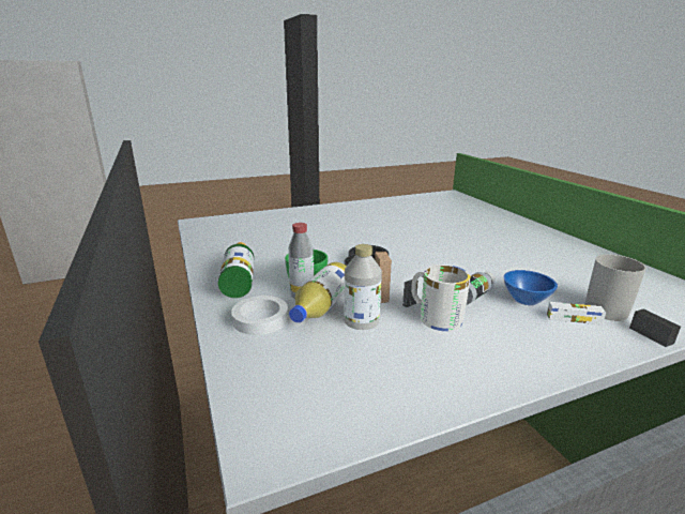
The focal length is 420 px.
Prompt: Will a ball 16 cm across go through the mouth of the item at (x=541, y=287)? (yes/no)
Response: No

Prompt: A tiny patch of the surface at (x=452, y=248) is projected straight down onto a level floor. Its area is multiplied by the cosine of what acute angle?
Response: About 0°

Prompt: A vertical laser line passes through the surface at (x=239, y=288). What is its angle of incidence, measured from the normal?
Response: About 90°

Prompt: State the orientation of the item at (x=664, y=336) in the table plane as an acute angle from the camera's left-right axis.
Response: About 66°

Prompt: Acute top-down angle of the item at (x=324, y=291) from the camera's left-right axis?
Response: About 65°

